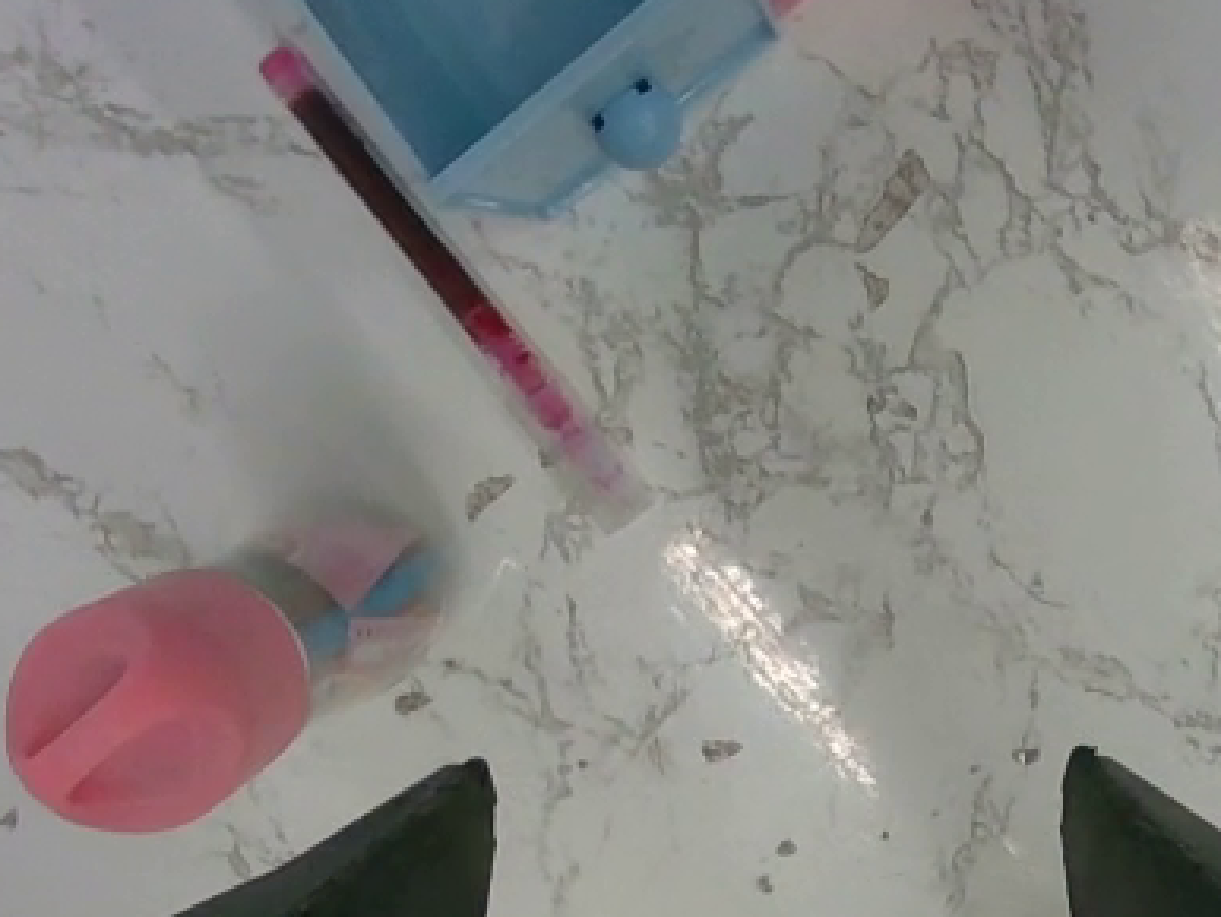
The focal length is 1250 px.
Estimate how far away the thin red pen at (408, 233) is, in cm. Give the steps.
Real span ≈ 14.1 cm
Edges: (269, 58), (631, 514)
Span in the image = sqrt((631 - 269)^2 + (514 - 58)^2) = 582 px
Distance from the camera = focal length * real span / span in the image = 1250 * 14.1 / 582 = 30.3 cm
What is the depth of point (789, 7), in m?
0.29
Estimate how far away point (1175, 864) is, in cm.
10.5
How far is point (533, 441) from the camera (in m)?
0.32
